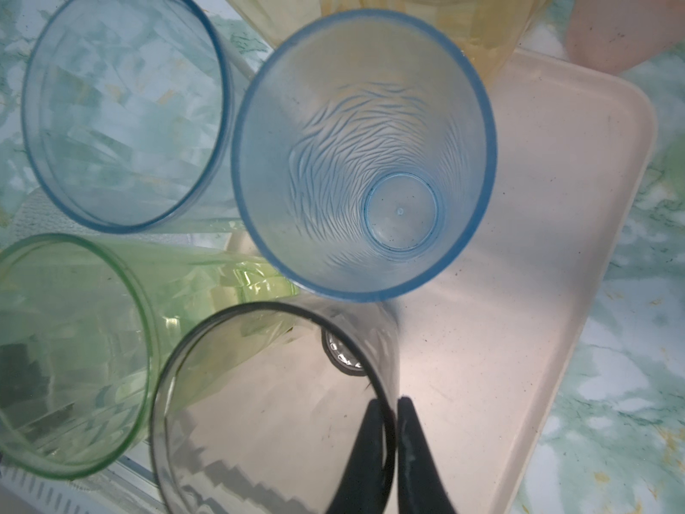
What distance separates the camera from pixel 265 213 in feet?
0.34

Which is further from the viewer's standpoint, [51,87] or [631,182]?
[631,182]

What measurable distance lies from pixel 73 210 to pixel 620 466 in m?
0.33

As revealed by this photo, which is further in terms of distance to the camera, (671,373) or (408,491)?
(671,373)

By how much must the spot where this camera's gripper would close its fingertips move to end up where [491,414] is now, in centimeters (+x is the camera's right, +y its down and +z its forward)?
(9.7, 6.2, 10.7)

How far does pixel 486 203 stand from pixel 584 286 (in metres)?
0.17

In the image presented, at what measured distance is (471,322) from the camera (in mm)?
205

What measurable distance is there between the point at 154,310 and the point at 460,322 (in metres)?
0.18

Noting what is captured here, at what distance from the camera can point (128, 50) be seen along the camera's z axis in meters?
0.12

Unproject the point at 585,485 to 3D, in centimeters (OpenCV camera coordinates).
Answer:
(17.4, 15.6, 18.6)

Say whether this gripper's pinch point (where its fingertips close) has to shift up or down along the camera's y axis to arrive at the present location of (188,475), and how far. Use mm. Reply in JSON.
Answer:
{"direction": "down", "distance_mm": 25}

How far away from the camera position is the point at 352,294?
0.290 ft

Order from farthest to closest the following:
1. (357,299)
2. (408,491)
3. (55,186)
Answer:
1. (55,186)
2. (357,299)
3. (408,491)

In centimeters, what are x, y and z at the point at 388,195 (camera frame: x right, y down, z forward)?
(3.8, -4.6, 22.1)

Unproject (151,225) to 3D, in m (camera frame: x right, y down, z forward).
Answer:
(-0.063, -0.010, 0.109)

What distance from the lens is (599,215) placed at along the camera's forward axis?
0.576ft

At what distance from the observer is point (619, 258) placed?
0.575 ft

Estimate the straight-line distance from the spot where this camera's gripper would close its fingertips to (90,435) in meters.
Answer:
0.12

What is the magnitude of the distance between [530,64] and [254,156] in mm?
208

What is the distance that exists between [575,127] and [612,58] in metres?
0.04

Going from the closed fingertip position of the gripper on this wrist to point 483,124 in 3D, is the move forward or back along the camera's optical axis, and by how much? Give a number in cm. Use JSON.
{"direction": "back", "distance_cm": 1.9}

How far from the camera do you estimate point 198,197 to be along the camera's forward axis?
0.346 feet

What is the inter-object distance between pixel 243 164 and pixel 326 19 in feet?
0.16

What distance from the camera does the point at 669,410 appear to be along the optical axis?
168 millimetres

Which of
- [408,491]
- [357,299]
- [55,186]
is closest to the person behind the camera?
[408,491]

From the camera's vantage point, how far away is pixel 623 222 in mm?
166

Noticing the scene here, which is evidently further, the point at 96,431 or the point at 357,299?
the point at 96,431
